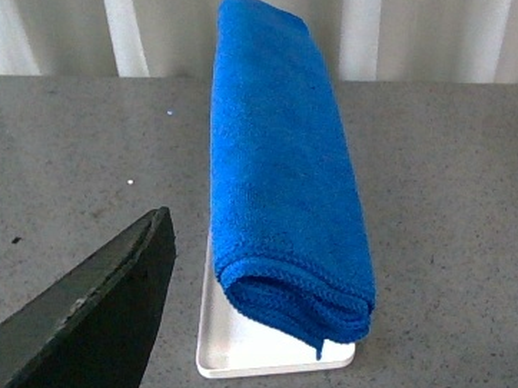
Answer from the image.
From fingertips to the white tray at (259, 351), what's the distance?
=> 32.2 centimeters
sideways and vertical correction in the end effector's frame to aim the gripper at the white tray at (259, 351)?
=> left 6.6 centimeters, down 26.2 centimeters
